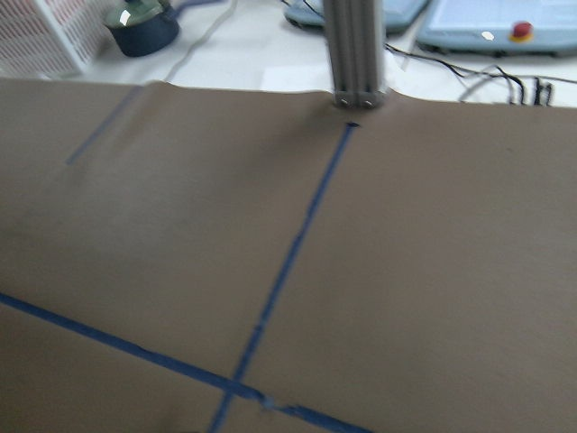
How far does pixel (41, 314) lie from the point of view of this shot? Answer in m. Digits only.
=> 0.457
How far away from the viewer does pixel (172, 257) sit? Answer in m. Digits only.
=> 0.466
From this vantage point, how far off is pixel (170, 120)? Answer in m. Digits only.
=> 0.636
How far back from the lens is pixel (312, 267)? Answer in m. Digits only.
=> 0.417
